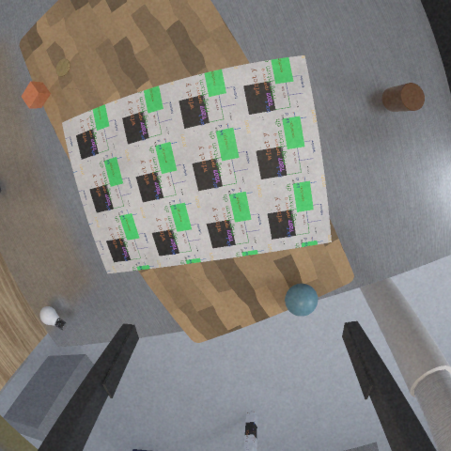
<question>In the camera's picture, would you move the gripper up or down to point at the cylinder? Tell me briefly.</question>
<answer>Up from the camera's view.</answer>
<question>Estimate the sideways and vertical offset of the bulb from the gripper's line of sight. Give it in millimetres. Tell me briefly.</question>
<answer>Adjust 322 millimetres to the left and 170 millimetres down.</answer>
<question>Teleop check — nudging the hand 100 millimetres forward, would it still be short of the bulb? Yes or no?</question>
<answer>yes</answer>
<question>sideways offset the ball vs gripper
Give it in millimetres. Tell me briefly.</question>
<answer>It's 62 millimetres to the right.</answer>
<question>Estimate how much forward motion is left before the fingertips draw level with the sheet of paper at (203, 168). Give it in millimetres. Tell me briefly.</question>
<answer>194 millimetres from the fingertips.</answer>
